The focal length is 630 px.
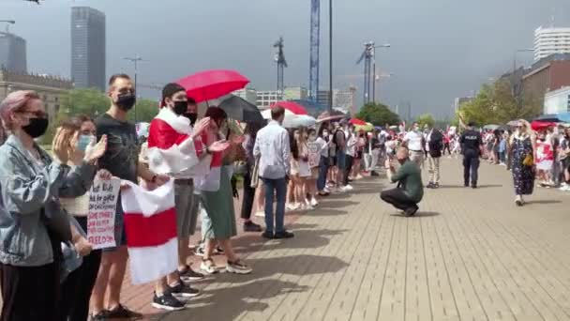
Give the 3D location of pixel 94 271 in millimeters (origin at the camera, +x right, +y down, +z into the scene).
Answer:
(-1397, 813, 4609)

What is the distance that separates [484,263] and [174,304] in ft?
13.2

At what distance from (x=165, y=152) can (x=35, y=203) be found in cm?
230

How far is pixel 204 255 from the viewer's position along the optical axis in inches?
285

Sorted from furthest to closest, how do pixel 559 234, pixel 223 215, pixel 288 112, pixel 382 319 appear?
pixel 288 112 → pixel 559 234 → pixel 223 215 → pixel 382 319

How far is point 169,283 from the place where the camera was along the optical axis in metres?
6.12

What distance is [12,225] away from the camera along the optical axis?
3.48 m

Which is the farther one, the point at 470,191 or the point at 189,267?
the point at 470,191

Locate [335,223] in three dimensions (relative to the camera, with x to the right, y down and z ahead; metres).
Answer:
(0.89, 1.12, 11.17)

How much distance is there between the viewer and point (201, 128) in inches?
222

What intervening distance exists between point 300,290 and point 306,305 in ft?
1.76

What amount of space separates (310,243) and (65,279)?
5274 mm

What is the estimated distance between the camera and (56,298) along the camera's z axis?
12.3 feet

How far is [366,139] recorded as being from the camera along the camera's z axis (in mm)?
24859

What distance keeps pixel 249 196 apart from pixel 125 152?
216 inches

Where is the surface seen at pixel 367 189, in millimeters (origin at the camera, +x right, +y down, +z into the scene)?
(2413, 832, 18312)

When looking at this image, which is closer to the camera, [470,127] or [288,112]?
[288,112]

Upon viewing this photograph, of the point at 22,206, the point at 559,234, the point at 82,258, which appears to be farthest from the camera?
the point at 559,234

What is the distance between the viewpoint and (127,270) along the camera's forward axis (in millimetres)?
7270

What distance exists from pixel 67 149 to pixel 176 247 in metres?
1.99

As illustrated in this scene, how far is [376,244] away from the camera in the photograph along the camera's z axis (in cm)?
911

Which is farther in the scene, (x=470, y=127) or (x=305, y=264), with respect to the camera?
(x=470, y=127)

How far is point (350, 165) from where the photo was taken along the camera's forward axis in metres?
18.7
